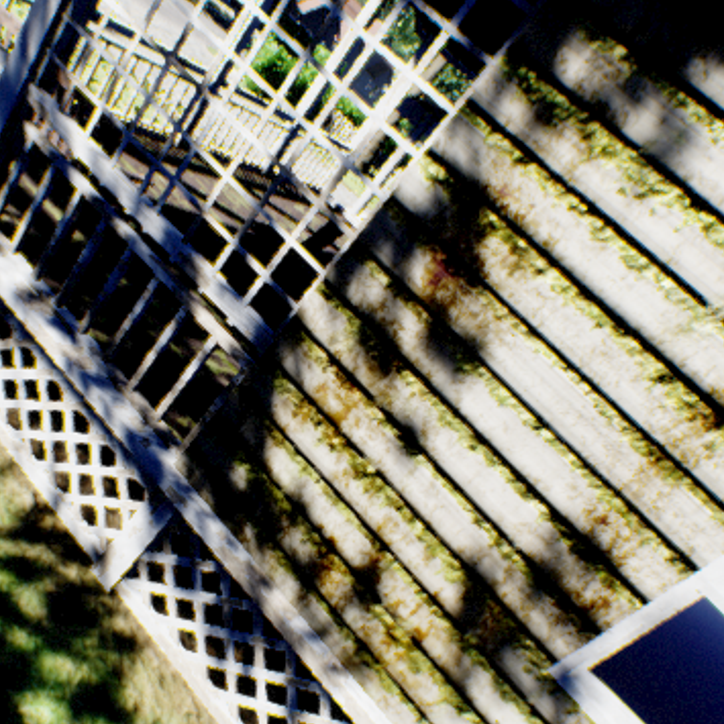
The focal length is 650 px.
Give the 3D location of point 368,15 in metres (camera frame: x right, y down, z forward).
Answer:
(0.00, -5.36, 10.90)

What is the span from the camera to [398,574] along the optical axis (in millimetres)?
3301

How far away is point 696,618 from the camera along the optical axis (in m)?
9.14

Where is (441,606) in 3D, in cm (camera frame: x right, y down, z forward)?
(38, 123, 323)

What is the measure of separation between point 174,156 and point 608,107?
7353mm

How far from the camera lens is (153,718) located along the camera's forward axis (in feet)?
11.8

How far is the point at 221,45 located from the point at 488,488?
263 cm

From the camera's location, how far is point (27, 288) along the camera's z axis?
4.10m

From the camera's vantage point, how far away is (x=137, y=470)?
3965 mm

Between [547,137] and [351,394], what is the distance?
4.63ft

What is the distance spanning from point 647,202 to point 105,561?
3612 mm

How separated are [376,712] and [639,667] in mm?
4247

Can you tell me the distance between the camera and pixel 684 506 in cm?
284

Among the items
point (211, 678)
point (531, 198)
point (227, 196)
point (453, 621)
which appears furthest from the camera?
point (227, 196)

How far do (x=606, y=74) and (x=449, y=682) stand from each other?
9.24 ft

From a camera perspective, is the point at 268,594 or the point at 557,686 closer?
the point at 557,686

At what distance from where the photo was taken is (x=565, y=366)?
2.96 m

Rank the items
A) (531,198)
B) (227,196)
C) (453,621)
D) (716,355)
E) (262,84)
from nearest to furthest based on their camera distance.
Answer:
(716,355) → (531,198) → (453,621) → (262,84) → (227,196)

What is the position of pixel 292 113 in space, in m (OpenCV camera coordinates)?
(-0.37, -1.23, 3.39)

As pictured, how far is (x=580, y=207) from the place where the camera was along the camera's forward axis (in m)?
2.90

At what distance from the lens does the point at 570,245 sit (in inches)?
115

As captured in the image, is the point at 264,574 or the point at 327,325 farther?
the point at 264,574

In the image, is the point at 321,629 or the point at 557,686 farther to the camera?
the point at 321,629
